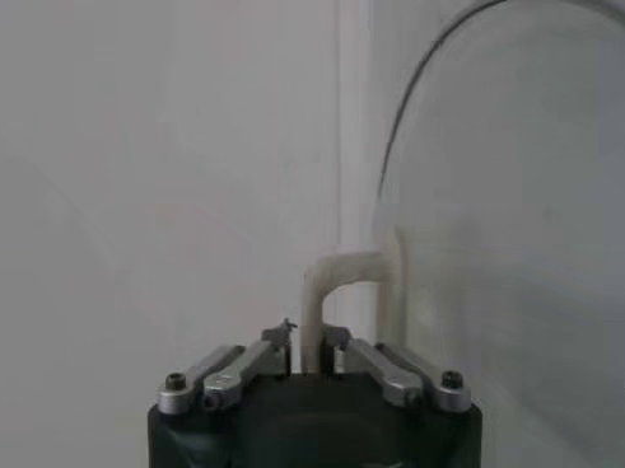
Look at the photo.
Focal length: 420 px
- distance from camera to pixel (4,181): 452 millimeters.
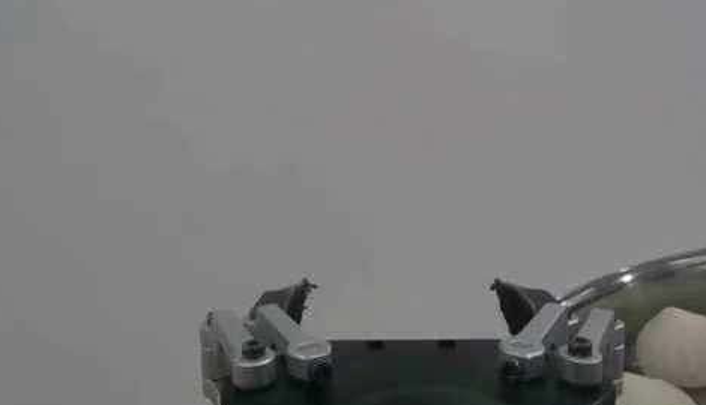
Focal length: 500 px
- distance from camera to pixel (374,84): 618 millimeters.
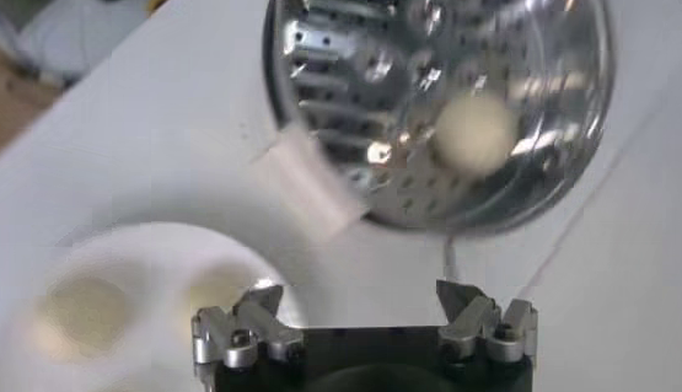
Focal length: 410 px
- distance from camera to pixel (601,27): 354 millimeters.
